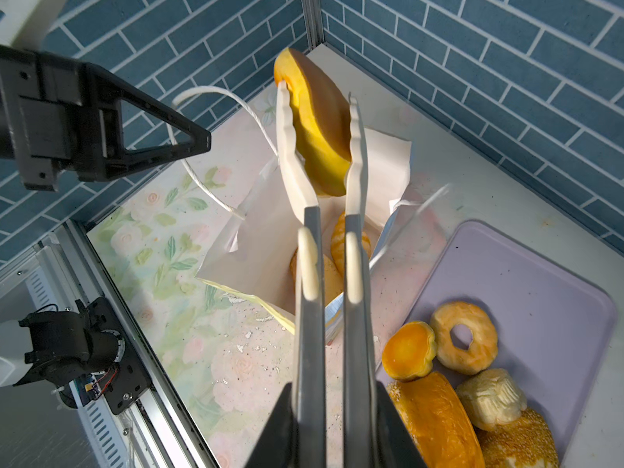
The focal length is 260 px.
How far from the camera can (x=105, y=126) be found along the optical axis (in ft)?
0.594

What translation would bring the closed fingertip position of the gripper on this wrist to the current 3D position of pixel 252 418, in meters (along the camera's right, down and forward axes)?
(-0.102, 0.231, 0.338)

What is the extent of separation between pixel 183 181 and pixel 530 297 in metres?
0.721

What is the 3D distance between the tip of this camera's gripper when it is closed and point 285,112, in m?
0.125

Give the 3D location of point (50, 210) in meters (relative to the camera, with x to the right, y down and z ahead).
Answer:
(-0.545, -0.045, 0.597)

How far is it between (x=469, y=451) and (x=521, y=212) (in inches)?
15.44

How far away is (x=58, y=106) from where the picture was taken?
0.503ft

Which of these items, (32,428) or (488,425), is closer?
(488,425)

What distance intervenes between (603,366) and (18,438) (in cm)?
97.4

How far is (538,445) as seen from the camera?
0.313 metres

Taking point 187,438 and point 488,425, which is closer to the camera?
point 488,425

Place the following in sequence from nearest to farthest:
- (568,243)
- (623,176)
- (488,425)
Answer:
(488,425)
(623,176)
(568,243)

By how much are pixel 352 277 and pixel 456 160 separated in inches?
21.48

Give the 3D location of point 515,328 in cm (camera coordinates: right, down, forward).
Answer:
(33.6, 14.6, 40.5)

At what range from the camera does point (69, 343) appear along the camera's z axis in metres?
0.392

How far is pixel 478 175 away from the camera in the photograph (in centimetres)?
50.6

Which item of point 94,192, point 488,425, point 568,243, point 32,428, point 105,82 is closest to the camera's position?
point 105,82

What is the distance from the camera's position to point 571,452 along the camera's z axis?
34.1 cm

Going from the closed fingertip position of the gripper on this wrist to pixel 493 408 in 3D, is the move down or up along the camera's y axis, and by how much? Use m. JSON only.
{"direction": "down", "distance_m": 0.155}

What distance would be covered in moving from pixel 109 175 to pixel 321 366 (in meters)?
0.203

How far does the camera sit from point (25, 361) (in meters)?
0.348

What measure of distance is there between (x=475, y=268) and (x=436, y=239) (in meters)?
0.081

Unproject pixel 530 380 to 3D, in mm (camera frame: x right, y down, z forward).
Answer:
(341, 214, 377)

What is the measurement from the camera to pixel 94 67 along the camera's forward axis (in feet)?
0.538

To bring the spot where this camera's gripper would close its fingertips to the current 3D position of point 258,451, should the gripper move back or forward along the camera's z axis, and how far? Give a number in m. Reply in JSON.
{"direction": "back", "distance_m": 0.036}

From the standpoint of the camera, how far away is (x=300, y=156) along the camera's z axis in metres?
0.137
